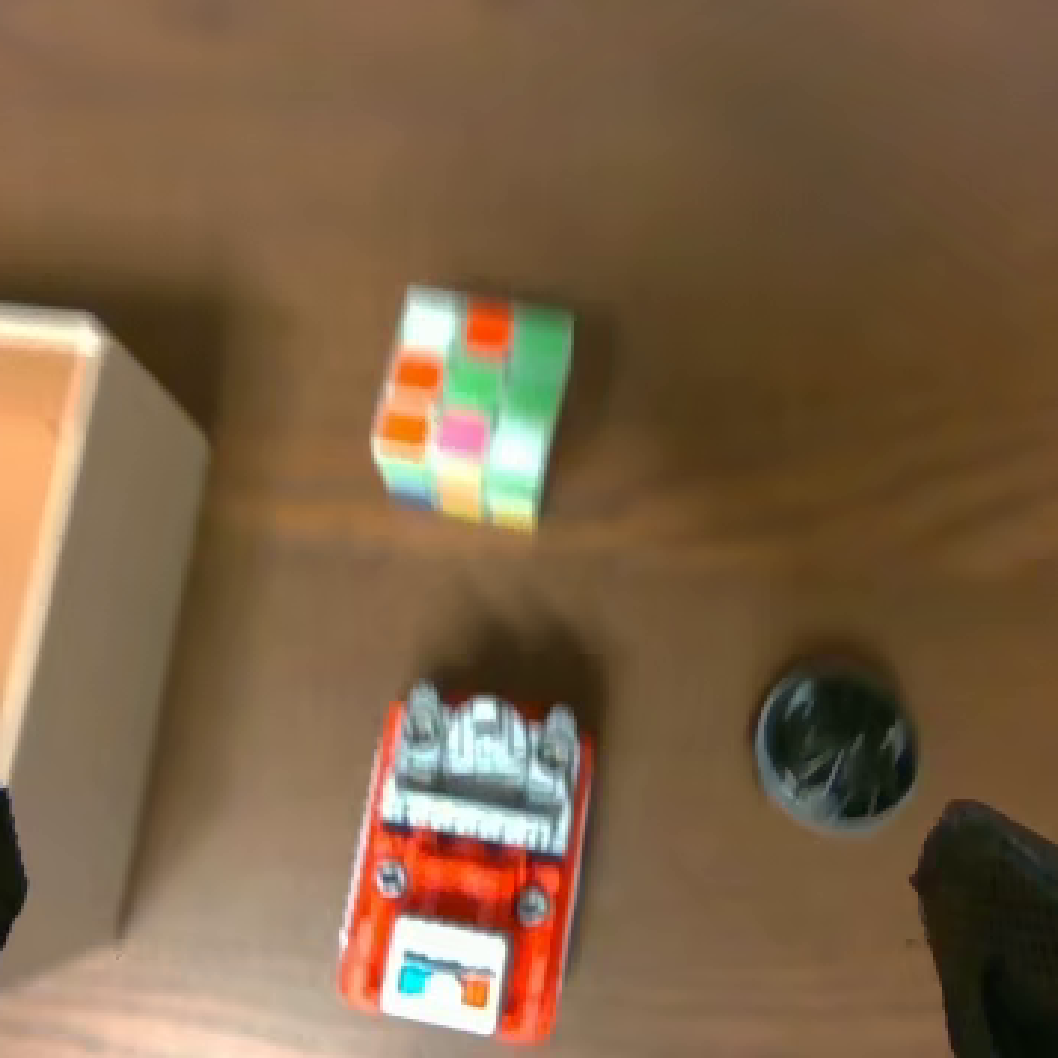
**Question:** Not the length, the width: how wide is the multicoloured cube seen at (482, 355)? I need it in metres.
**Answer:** 0.055 m

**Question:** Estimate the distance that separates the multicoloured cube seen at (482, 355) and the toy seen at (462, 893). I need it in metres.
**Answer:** 0.164 m

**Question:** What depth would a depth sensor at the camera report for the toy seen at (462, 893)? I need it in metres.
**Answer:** 0.267 m

